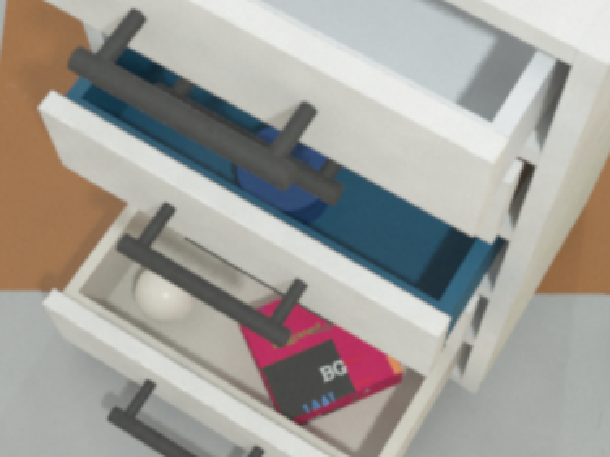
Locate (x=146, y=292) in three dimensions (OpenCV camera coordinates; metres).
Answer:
(-0.103, 0.042, 0.847)

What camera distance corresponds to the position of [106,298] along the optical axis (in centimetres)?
88.1

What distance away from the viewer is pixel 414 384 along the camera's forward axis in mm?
858

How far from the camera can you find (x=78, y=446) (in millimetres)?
862

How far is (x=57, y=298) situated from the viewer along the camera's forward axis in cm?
81.0

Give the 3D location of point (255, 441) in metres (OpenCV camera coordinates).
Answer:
(-0.030, 0.131, 0.798)

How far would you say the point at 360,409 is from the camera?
85.2cm

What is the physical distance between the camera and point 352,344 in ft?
2.750

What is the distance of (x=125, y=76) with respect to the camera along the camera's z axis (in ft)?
1.664

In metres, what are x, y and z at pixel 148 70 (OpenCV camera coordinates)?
(-0.090, -0.091, 0.743)

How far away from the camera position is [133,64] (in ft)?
2.363

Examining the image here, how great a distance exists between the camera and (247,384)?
86.0cm
